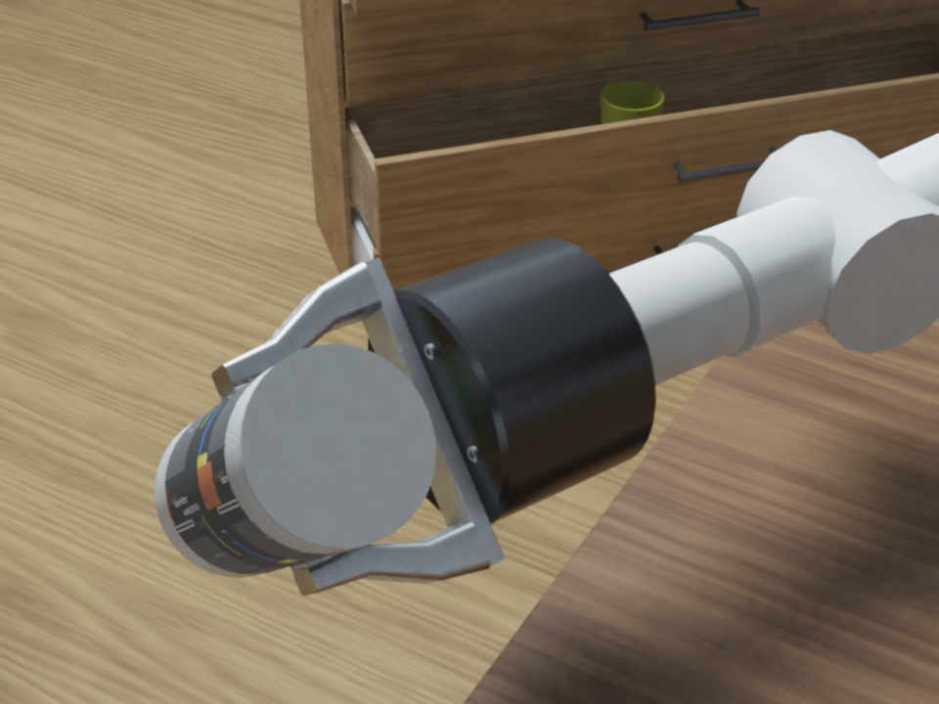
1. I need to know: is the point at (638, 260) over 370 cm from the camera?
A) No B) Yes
A
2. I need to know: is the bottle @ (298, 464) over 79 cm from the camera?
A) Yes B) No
B
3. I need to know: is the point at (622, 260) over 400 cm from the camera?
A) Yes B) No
B
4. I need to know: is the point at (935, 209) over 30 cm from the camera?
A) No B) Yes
B
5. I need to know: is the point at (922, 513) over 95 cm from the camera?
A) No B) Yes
A
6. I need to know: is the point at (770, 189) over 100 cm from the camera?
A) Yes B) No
B
